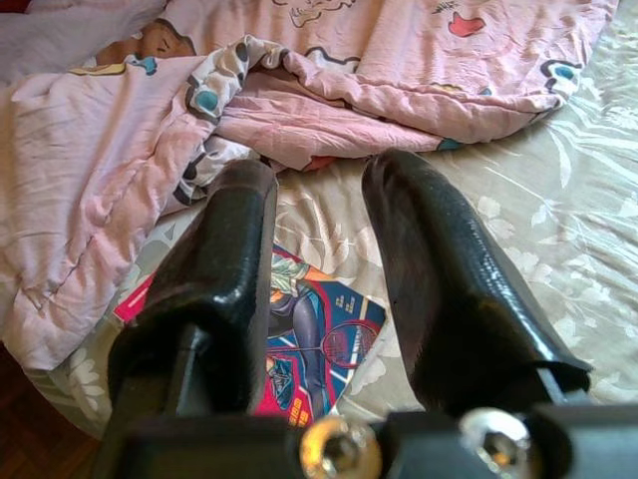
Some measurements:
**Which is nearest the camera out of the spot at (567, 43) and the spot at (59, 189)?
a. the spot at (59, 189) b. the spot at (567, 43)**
a

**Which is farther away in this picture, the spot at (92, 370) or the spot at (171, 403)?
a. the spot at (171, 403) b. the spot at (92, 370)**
b

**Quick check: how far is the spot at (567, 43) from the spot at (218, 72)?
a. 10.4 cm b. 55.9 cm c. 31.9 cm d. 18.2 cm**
b

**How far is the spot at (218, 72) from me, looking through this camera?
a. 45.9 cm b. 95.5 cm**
a

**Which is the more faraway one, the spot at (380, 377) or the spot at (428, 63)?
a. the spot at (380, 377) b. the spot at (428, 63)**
b

